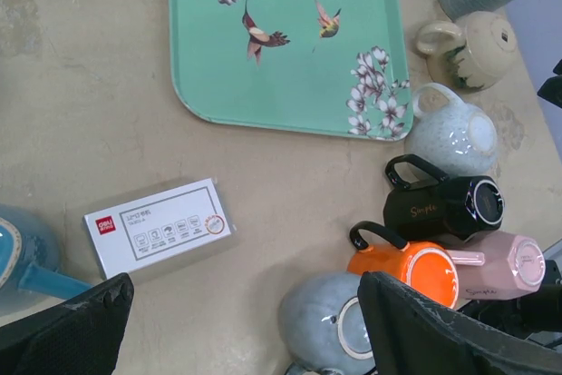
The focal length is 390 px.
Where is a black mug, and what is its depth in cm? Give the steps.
Position in the image: (453, 206)
Edges: (388, 196), (502, 200)
Apparent span = √((502 − 388)² + (200 − 196)²) = 114 px
Real span ≈ 12.1 cm
Distance from the camera = focal length × real span / apparent span = 390 × 12.1 / 114 = 41.4 cm
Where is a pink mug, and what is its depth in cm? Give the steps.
Position in the image: (509, 274)
Edges: (501, 231), (501, 299)
Apparent span = 299 − 231 = 68 px
Real span ≈ 7.3 cm
Distance from the camera = focal length × real span / apparent span = 390 × 7.3 / 68 = 41.9 cm
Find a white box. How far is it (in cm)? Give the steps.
Position in the image: (144, 231)
Edges: (94, 247), (222, 208)
Apparent span = √((222 − 94)² + (247 − 208)²) = 134 px
Real span ≈ 10.9 cm
Distance from the camera = focal length × real span / apparent span = 390 × 10.9 / 134 = 31.7 cm
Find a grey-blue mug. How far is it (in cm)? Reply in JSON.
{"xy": [323, 330], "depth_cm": 32.9}
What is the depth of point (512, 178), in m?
0.60
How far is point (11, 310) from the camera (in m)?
0.29
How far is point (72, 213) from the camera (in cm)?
33.1
